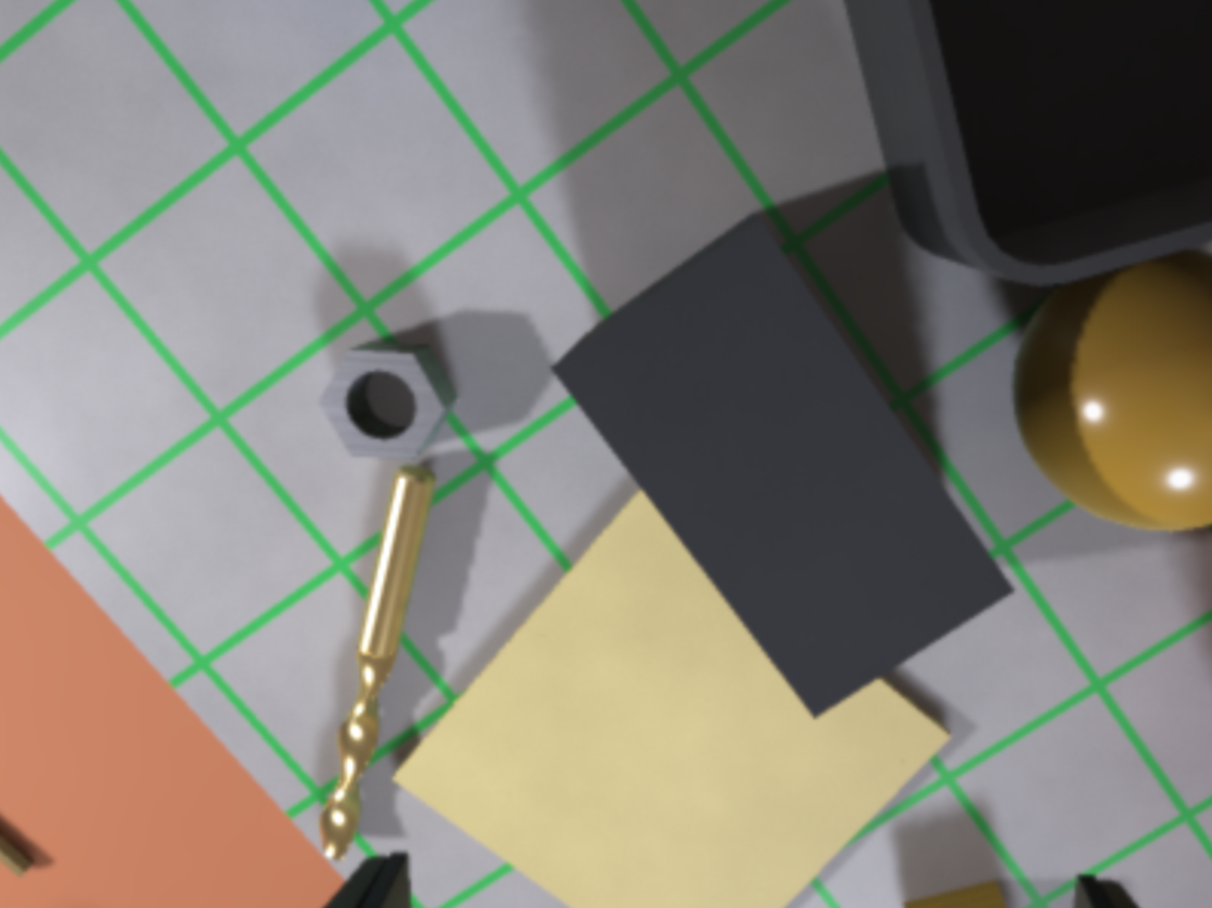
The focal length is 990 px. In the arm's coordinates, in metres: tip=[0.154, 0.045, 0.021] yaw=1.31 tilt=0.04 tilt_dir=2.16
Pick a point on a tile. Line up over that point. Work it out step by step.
Tile: pixel (662, 757)
Going straight down, the gripper lands at: (737, 604)
Gap right in the picture ≈ -0.018 m
Gap up in the picture ≈ -0.068 m
Picture right, in the arm's axes = (cos(yaw), sin(yaw)) = (cos(1.31), sin(1.31)) = (0.258, 0.966)
Picture up, in the arm's axes = (-sin(yaw), cos(yaw)) = (-0.966, 0.258)
Move = gap right × picture right + gap up × picture up = -0.018 × (0.258, 0.966) + (-0.068) × (-0.966, 0.258) = (0.061, -0.035) m
Goal = tip + move = (0.154, 0.045) + (0.061, -0.035) = (0.215, 0.010) m
Distance to move = √(0.061² + (-0.035)²) = 0.070 m
Lined up already (within 0.02 m)? 0.070 ≥ 0.02, so no
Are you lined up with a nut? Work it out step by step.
Nut: pixel (357, 406)
Going straight down, the gripper lands at: (737, 604)
Gap right in the picture ≈ -0.092 m
Gap up in the picture ≈ 0.026 m
Picture right, in the arm's axes = (cos(yaw), sin(yaw)) = (cos(1.31), sin(1.31)) = (0.258, 0.966)
Picture up, in the arm's axes = (-sin(yaw), cos(yaw)) = (-0.966, 0.258)
Move = gap right × picture right + gap up × picture up = -0.092 × (0.258, 0.966) + 0.026 × (-0.966, 0.258) = (-0.049, -0.082) m
Goal = tip + move = (0.154, 0.045) + (-0.049, -0.082) = (0.105, -0.037) m
Distance to move = √((-0.049)² + (-0.082)²) = 0.096 m
Lined up (within 0.02 m)? 0.096 ≥ 0.02, so no
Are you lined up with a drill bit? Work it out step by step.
Drill bit: pixel (379, 644)
Going straight down, the gripper lands at: (737, 604)
Gap right in the picture ≈ -0.089 m
Gap up in the picture ≈ -0.034 m
Picture right, in the arm's axes = (cos(yaw), sin(yaw)) = (cos(1.31), sin(1.31)) = (0.258, 0.966)
Picture up, in the arm's axes = (-sin(yaw), cos(yaw)) = (-0.966, 0.258)
Move = gap right × picture right + gap up × picture up = -0.089 × (0.258, 0.966) + (-0.034) × (-0.966, 0.258) = (0.010, -0.095) m
Goal = tip + move = (0.154, 0.045) + (0.010, -0.095) = (0.164, -0.050) m
Distance to move = √(0.010² + (-0.095)²) = 0.096 m
Lined up (within 0.02 m)? 0.096 ≥ 0.02, so no
